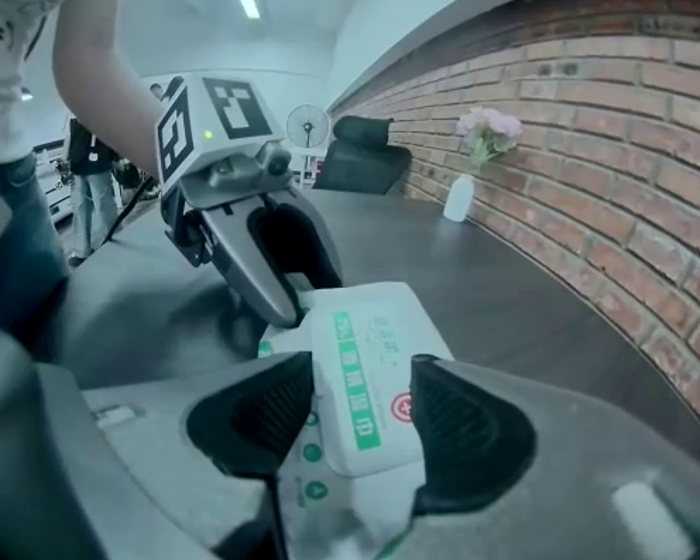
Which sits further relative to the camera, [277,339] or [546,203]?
[546,203]

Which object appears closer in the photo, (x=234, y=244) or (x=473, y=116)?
(x=234, y=244)

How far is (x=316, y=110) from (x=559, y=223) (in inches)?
161.22

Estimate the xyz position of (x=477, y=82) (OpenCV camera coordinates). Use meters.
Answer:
(0.409, -0.622, 0.435)

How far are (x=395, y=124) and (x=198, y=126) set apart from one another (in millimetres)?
1270

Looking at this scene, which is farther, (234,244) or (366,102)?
(366,102)

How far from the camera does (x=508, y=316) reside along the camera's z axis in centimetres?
23.8

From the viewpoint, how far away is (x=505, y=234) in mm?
465

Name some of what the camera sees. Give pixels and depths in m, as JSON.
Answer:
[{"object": "lid", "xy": [367, 381], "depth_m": 0.108}]

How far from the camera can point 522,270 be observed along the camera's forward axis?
352 millimetres

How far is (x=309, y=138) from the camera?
3283mm

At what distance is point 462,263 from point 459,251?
0.049m

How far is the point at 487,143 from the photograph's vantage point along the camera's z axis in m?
0.388

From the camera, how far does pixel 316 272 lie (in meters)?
0.198

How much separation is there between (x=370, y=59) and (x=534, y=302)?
5.386ft

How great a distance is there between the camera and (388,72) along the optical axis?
102.1 cm

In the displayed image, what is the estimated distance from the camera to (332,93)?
2505 millimetres

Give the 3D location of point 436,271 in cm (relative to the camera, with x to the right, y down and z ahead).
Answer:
(13.1, -1.1, 30.6)
